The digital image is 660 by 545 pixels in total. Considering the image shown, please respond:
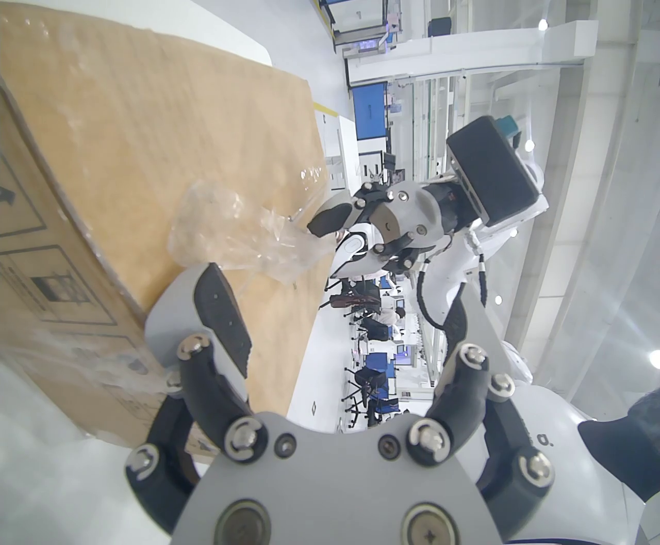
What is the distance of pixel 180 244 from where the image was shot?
0.095 m

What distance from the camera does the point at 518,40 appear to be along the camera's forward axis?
368.1 centimetres

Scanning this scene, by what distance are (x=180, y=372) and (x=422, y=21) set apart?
6817mm

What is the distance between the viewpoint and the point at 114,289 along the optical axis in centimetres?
7.6

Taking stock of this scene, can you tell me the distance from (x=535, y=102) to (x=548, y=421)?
6238 millimetres

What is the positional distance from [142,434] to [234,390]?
14.3 cm

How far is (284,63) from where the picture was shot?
2.301 m

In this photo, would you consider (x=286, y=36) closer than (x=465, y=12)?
Yes

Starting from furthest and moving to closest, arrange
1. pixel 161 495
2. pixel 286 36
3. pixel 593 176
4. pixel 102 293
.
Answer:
pixel 593 176 → pixel 286 36 → pixel 102 293 → pixel 161 495

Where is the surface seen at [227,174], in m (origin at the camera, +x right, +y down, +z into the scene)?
(-0.057, -0.051, 0.125)

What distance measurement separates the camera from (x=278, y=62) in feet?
7.126

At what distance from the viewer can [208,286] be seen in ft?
0.305

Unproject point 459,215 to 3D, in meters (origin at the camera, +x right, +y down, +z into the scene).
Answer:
(0.127, -0.058, 0.254)

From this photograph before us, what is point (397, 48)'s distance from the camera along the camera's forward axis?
15.080 feet

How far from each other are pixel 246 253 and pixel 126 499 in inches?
11.13

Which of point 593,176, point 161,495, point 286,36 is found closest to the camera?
point 161,495

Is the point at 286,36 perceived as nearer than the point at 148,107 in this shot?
No

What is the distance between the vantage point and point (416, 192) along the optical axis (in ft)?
0.816

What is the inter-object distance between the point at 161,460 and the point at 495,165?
0.683 feet

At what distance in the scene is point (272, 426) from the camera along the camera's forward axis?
0.202ft

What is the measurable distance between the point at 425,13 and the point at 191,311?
22.436 ft

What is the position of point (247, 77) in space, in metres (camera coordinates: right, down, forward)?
(-0.056, -0.121, 0.147)

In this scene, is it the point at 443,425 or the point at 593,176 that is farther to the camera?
the point at 593,176
